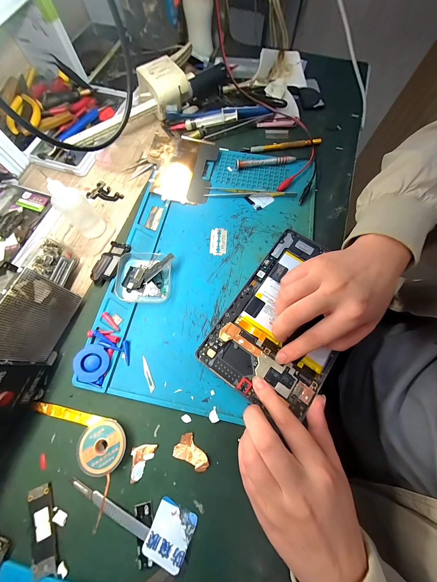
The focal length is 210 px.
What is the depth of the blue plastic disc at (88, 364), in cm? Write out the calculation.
Endpoints: (91, 343), (91, 384)
Real size ≈ 4.4 cm
Apparent size = 384 - 343 = 41 px
Depth = focal length × real size / apparent size = 210 × 4.4 / 41 = 22.5 cm
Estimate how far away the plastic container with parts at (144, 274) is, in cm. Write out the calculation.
Endpoints: (116, 277), (170, 277)
Real size ≈ 6.8 cm
Apparent size = 170 - 116 = 54 px
Depth = focal length × real size / apparent size = 210 × 6.8 / 54 = 26.4 cm
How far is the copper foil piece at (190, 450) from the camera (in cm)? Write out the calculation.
Endpoints: (174, 446), (208, 467)
Real size ≈ 4.0 cm
Apparent size = √((208 - 174)² + (467 - 446)²) = 40 px
Depth = focal length × real size / apparent size = 210 × 4.0 / 40 = 21.0 cm
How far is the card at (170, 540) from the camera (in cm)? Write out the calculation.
Endpoints: (181, 508), (158, 565)
Real size ≈ 5.6 cm
Apparent size = √((181 - 158)² + (565 - 508)²) = 61 px
Depth = focal length × real size / apparent size = 210 × 5.6 / 61 = 19.3 cm
